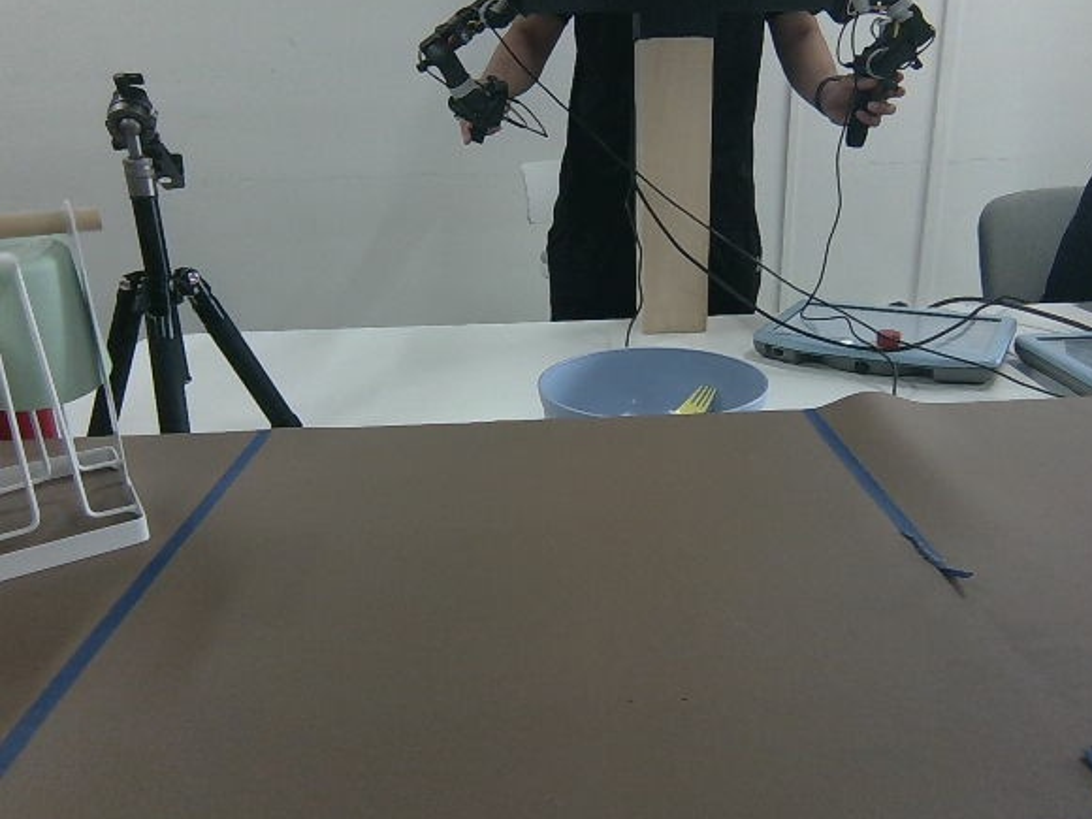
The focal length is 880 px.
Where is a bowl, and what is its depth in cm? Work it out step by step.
Location: (642, 379)
Endpoints: (539, 386), (762, 376)
Size in pixels = √((762 - 539)² + (386 - 376)²) = 223 px
Actual size ≈ 19.5 cm
Depth = focal length · actual size / size in pixels = 880 · 19.5 / 223 = 77.0 cm
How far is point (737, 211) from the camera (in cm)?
157.4
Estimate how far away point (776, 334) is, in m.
1.120
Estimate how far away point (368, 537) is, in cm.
48.2
